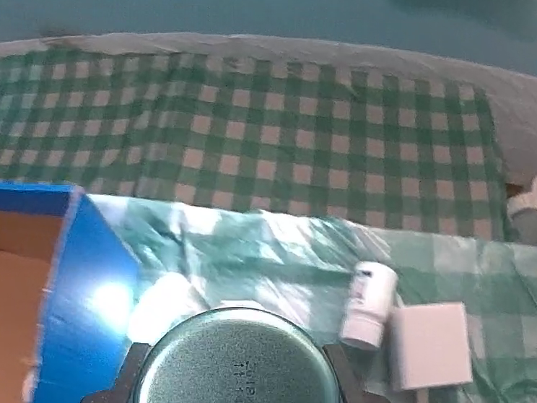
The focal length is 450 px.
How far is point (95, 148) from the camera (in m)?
0.774
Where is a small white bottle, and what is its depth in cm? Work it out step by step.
Position in the image: (371, 287)
Edges: (360, 349), (378, 263)
Apparent span = √((378 - 360)² + (349 - 263)²) = 88 px
True span ≈ 5.3 cm
Depth = focal length × true span / apparent span = 450 × 5.3 / 88 = 27.1 cm
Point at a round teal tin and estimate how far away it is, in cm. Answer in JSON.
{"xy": [235, 401], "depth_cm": 8.3}
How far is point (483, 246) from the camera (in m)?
0.285
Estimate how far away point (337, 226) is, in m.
0.301
